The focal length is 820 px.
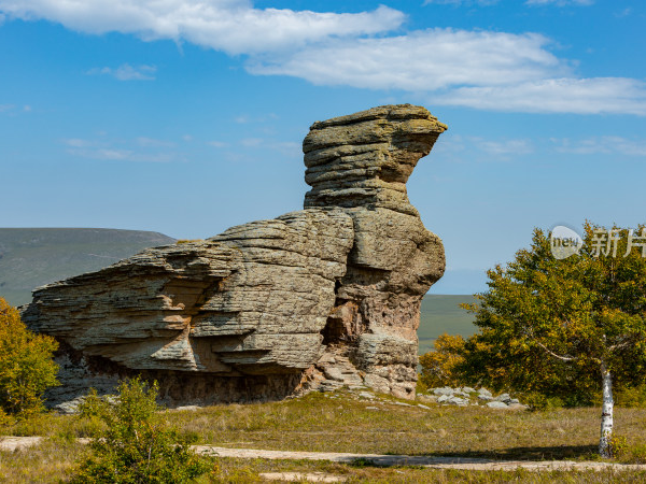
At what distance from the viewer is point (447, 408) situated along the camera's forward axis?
166 ft

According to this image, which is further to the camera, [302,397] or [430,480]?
[302,397]

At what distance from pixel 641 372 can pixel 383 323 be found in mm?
23263

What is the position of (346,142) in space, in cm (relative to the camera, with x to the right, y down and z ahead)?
(146, -625, 5145)

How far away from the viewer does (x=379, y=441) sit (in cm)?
3614

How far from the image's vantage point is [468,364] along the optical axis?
33.6 m

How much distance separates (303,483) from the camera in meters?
25.2

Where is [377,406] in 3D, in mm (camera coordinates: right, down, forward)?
(3071, 9266, 46192)

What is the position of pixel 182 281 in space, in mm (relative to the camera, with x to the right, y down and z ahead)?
(-7421, 2078, 43738)

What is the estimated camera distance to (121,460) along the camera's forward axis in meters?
22.6

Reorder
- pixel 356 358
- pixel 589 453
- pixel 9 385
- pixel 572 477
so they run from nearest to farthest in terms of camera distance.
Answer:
pixel 572 477 → pixel 589 453 → pixel 9 385 → pixel 356 358

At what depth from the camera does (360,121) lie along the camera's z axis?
51478 mm

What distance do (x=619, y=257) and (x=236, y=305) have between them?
2119cm

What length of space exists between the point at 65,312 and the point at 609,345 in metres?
31.1

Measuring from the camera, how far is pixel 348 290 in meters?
50.1

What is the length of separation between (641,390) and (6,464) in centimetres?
4467

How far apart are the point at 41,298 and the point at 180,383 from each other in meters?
9.55

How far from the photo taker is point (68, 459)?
29640 mm

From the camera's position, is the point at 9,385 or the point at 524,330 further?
the point at 9,385

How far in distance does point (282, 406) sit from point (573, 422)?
1584cm

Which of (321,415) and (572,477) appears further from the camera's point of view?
(321,415)

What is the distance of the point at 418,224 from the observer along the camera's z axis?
51.8 meters

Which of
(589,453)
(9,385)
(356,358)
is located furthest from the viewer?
(356,358)
